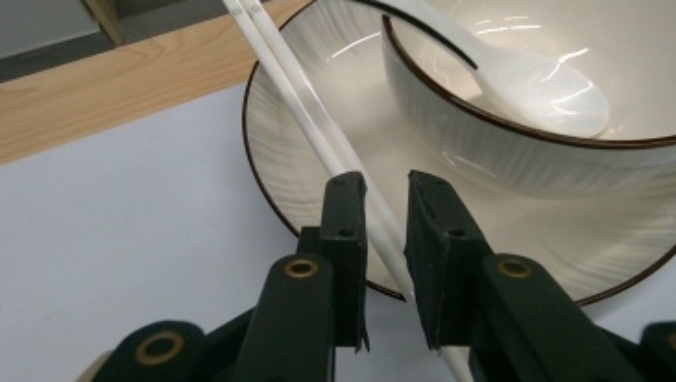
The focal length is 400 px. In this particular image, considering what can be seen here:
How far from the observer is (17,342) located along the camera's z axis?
15.4 centimetres

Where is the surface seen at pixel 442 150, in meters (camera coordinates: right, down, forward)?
(0.033, -0.013, 0.128)

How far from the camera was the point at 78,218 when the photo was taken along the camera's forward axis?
0.591 feet

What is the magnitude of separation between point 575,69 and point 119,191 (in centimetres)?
20.4

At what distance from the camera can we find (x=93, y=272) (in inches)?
6.56

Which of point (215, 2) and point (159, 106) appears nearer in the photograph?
point (159, 106)

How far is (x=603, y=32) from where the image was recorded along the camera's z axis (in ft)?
0.488

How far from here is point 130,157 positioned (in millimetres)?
196

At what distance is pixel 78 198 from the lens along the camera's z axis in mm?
186

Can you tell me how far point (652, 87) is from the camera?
139 millimetres

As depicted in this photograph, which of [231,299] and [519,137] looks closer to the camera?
[519,137]

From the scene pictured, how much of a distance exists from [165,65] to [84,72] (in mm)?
55

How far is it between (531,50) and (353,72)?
8.0cm

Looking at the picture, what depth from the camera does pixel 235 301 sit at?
0.511 ft

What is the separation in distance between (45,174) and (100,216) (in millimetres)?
43

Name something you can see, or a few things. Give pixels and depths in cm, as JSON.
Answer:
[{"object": "white spoon", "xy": [508, 72], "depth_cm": 14.9}, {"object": "white bowl", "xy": [545, 17], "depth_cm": 15.5}, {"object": "brown-edged plate", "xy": [322, 72], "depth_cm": 19.5}]

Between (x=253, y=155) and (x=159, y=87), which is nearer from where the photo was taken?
(x=253, y=155)

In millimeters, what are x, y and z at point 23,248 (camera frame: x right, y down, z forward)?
(-136, 25, 175)
